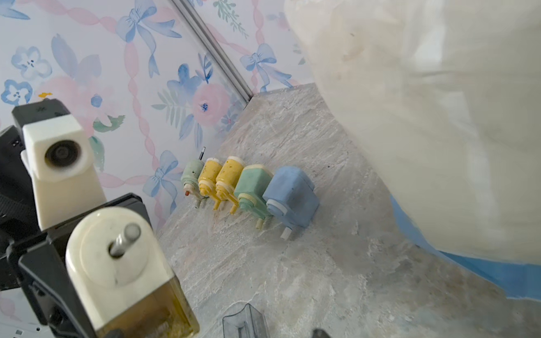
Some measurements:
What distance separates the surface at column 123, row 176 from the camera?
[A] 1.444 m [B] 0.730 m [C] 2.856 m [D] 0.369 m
B
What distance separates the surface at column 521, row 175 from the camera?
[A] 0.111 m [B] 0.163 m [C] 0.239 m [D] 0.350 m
B
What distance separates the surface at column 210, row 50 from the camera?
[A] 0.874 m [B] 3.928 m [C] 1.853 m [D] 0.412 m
A
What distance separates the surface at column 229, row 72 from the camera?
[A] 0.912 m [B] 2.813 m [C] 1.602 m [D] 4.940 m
A
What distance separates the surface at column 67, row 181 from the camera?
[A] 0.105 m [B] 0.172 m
B
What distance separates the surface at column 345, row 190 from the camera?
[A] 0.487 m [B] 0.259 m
A
